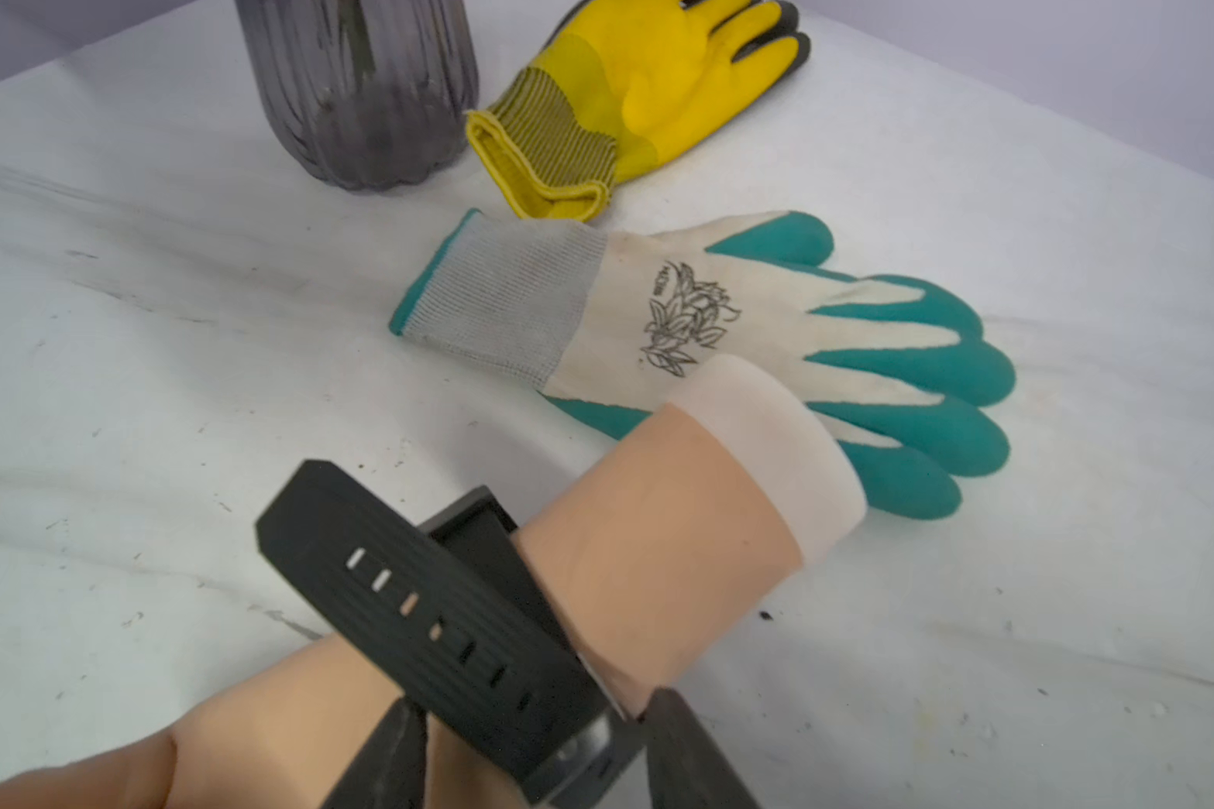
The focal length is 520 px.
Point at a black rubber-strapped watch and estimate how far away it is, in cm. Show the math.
Pixel: (435, 603)
Edge pixels: (305, 462), (630, 762)
Size in the image = √((630 - 305)² + (762 - 462)²) = 442 px
Real size ≈ 8.6 cm
Depth = focal length × real size / size in the image = 520 × 8.6 / 442 = 10.1 cm
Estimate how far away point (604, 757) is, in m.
0.098
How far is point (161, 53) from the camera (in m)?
0.319
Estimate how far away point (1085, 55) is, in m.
0.291
